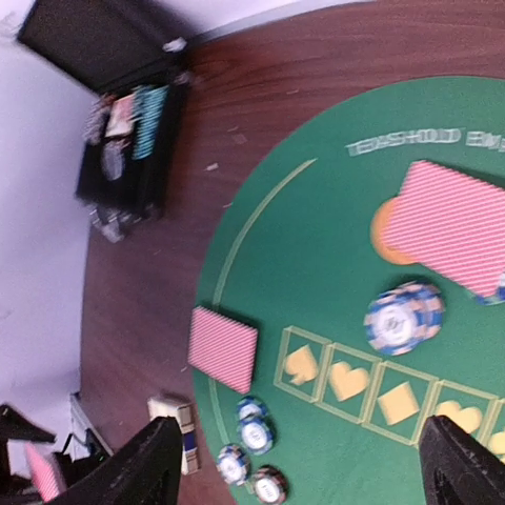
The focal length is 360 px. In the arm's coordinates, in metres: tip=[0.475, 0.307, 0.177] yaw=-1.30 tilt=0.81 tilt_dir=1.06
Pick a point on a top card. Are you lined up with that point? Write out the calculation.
Top card: pixel (455, 221)
Where the gripper would land if lowered straight down: (445, 350)
Offset right in the image ~ 0.013 m
Offset up in the image ~ 0.085 m
Image right, in the arm's axes = (cos(yaw), sin(yaw)) = (cos(-1.30), sin(-1.30)) = (0.267, -0.964)
Image up, in the arm's axes = (-sin(yaw), cos(yaw)) = (0.964, 0.267)
Move = offset right * image right + offset up * image up = 0.013 * (0.267, -0.964) + 0.085 * (0.964, 0.267) = (0.085, 0.010) m
Goal = tip + move = (0.475, 0.307) + (0.085, 0.010) = (0.560, 0.317) m
Distance to move = sqrt(0.085**2 + 0.010**2) = 0.086 m
Lined up (within 0.02 m)? 0.086 >= 0.02, so no
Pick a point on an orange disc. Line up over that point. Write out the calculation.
Orange disc: pixel (394, 257)
Where the gripper would land if lowered straight down: (445, 350)
Offset right in the image ~ -0.035 m
Offset up in the image ~ 0.066 m
Image right, in the arm's axes = (cos(yaw), sin(yaw)) = (cos(-1.30), sin(-1.30)) = (0.267, -0.964)
Image up, in the arm's axes = (-sin(yaw), cos(yaw)) = (0.964, 0.267)
Move = offset right * image right + offset up * image up = -0.035 * (0.267, -0.964) + 0.066 * (0.964, 0.267) = (0.054, 0.051) m
Goal = tip + move = (0.475, 0.307) + (0.054, 0.051) = (0.529, 0.358) m
Distance to move = sqrt(0.054**2 + 0.051**2) = 0.074 m
Already lined up (within 0.02 m)? 0.074 >= 0.02, so no
